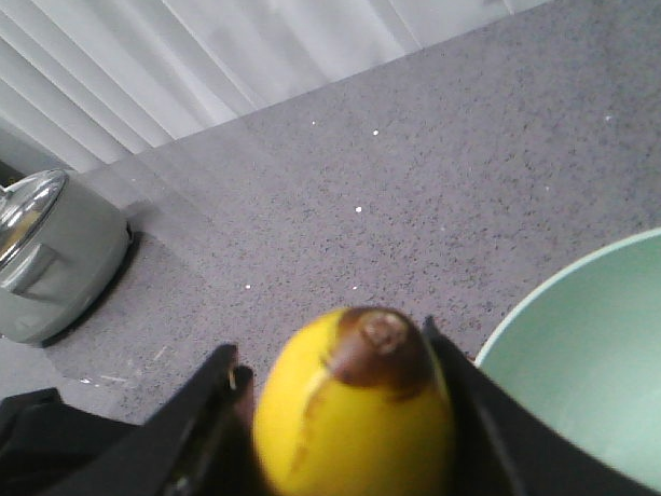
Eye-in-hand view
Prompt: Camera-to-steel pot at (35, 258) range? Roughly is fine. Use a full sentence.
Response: The camera sees the steel pot at (35, 258) at a depth of 71 cm.

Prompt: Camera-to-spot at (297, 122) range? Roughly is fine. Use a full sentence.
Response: The camera sees the spot at (297, 122) at a depth of 76 cm.

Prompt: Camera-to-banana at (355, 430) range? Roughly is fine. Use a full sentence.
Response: The camera sees the banana at (355, 430) at a depth of 7 cm.

